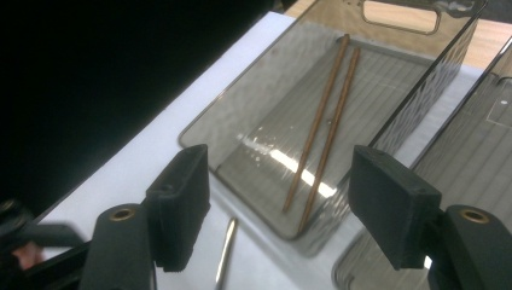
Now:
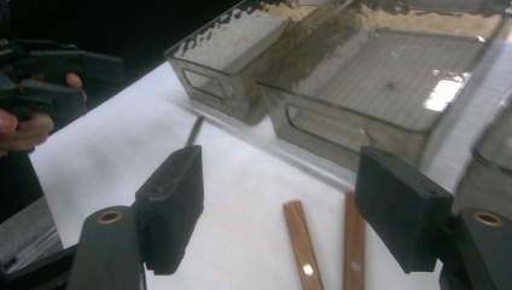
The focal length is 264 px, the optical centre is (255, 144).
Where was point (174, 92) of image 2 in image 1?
hidden
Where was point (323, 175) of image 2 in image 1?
out of view
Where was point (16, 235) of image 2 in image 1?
hidden
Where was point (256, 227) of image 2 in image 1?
out of view
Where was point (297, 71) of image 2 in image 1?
hidden
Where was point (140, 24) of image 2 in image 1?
[145, 36]
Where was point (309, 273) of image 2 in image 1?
out of view
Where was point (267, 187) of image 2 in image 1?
out of view
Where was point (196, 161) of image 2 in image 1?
on the gripper
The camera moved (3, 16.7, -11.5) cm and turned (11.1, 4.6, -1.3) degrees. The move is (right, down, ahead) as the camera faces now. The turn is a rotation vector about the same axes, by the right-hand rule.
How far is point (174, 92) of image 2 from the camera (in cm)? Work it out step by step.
Same point in image 1: hidden, so can't triangulate
Depth: about 43.7 cm
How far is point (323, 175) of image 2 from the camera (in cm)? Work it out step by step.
Same point in image 1: out of view, so can't triangulate
Depth: about 25.1 cm
